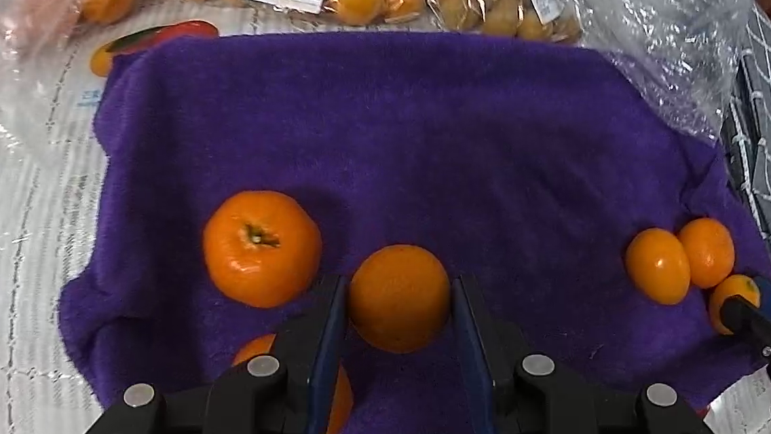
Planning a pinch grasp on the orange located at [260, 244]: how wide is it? Approx. 4.0 cm
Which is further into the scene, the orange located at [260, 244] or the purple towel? The purple towel
